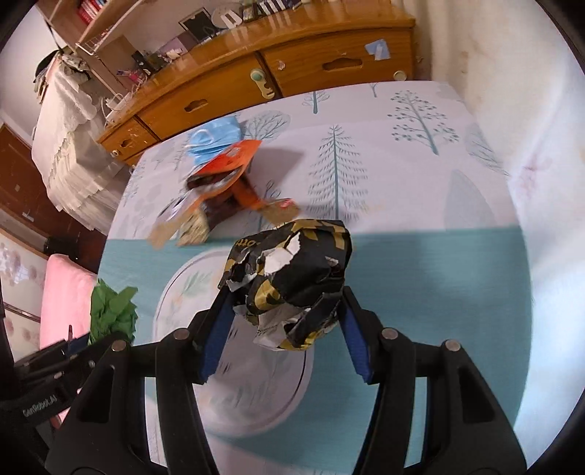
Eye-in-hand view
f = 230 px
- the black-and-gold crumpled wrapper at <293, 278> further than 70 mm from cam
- Yes
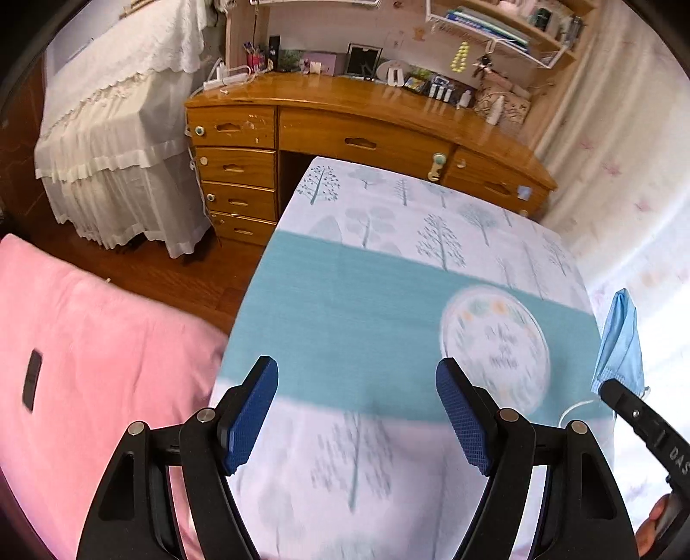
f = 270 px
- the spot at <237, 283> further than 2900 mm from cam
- No
